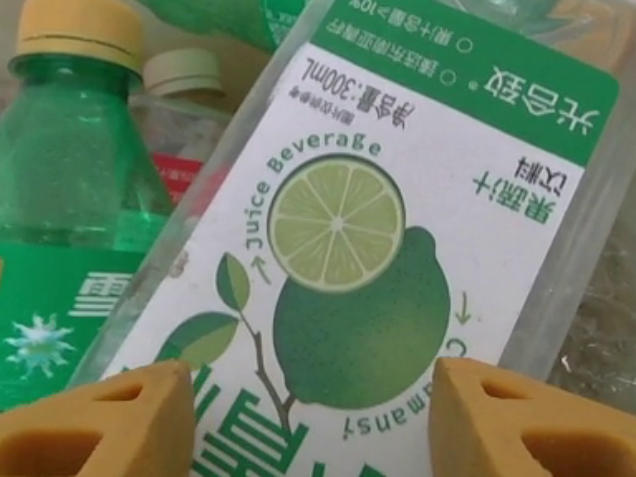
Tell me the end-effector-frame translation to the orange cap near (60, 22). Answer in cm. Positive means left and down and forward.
+5.4, -3.6, +6.5
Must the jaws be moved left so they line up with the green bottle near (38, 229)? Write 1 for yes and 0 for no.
1
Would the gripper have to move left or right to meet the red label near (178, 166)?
left
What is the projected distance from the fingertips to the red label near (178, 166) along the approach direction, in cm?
6.9
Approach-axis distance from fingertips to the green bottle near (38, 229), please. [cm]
3.8
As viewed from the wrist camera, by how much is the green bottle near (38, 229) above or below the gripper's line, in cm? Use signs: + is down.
-0.2
